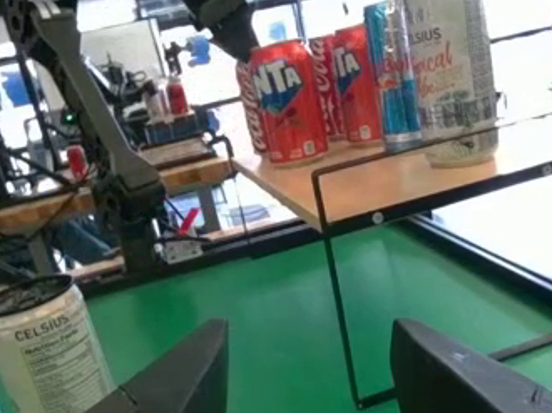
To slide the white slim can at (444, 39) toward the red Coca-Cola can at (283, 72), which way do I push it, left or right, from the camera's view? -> Left
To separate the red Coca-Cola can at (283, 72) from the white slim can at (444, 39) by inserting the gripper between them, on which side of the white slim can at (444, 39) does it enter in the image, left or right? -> Left
